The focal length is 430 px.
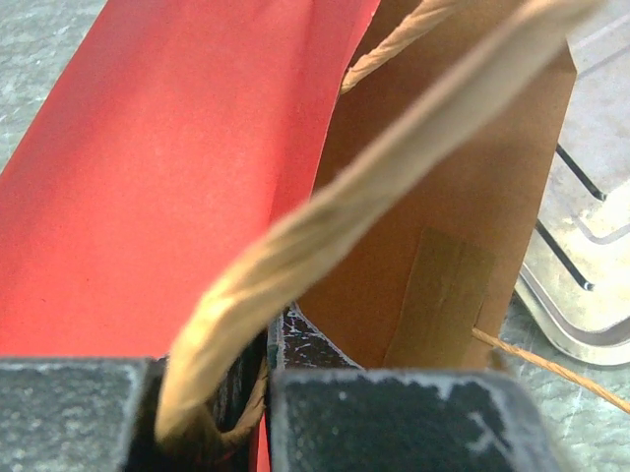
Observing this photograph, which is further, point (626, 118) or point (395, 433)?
point (626, 118)

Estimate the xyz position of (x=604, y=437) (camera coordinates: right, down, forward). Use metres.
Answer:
(0.174, 0.121, 0.264)

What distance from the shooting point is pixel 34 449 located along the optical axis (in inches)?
1.14

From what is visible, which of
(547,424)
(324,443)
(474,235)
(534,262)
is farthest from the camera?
(534,262)

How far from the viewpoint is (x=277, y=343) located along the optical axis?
8.9 cm

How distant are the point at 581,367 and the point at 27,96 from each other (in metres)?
0.50

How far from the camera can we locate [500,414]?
3.3 cm

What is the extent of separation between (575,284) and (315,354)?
263mm

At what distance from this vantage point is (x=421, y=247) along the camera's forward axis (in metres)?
0.17

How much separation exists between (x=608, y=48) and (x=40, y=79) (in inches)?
18.87

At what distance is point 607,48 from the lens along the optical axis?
12.67 inches

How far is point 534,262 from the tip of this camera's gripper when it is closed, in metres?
0.22

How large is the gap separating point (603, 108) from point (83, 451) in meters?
0.37

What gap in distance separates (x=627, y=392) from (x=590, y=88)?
0.21 meters

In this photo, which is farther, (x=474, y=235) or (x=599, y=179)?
(x=599, y=179)

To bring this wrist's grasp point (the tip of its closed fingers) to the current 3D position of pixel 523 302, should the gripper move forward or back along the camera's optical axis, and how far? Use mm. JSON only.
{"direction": "forward", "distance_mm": 134}

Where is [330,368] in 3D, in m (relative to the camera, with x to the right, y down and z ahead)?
(0.003, 0.024, 0.078)

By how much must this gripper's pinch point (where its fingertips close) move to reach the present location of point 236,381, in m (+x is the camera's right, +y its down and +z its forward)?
(0.003, 0.006, -0.078)

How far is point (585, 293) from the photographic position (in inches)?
11.19

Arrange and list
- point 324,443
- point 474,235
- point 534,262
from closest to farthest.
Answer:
point 324,443
point 474,235
point 534,262

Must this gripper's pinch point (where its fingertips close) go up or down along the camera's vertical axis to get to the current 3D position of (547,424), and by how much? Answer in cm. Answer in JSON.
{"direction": "down", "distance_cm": 9.8}

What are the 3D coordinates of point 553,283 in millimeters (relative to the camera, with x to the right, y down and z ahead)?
(156, 31, 288)

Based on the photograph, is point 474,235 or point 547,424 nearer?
point 474,235

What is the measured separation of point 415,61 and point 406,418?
131 mm

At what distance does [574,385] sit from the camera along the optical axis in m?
0.27

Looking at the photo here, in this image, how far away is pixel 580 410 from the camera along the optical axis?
269 mm

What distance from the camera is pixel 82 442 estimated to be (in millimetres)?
30
